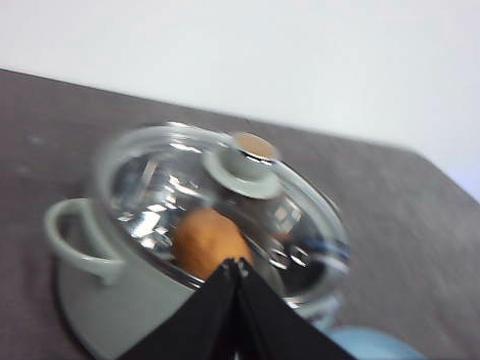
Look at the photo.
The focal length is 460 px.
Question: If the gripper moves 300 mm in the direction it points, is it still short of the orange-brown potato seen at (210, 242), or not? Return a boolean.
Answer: False

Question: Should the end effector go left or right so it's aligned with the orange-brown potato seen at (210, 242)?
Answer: left

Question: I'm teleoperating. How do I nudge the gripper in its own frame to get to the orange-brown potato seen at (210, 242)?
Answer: 21 mm left; 120 mm down; 241 mm forward

